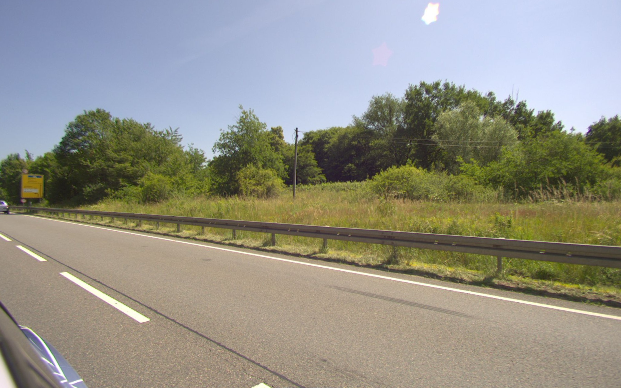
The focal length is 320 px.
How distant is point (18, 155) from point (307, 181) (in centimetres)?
7270

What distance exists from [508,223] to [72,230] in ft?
59.3

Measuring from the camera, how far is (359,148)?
51.0m

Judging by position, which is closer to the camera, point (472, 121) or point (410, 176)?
point (410, 176)

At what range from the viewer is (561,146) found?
24861 millimetres

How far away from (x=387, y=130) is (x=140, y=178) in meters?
32.3

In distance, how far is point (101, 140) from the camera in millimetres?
37583

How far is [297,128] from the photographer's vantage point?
26.4m

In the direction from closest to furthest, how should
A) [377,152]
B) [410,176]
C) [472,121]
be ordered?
[410,176] → [472,121] → [377,152]

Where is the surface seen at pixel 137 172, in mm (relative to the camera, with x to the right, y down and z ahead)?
(-18520, -2204, 35625)

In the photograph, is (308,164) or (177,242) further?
(308,164)

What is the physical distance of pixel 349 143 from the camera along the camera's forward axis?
2003 inches

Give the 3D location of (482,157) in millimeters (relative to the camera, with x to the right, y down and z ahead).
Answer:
(20812, -4037, 37978)

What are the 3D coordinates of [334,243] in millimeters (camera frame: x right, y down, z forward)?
(943, 1570, 10368)

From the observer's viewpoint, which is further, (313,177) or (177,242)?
(313,177)

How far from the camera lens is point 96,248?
30.9 feet

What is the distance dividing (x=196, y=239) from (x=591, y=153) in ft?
91.1

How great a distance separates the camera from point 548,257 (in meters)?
5.05

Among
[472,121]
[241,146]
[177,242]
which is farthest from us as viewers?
[472,121]

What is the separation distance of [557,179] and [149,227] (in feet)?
93.5

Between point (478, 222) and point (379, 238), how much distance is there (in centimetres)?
364

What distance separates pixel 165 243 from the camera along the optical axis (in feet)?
34.1

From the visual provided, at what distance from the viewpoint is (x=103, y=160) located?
122 ft
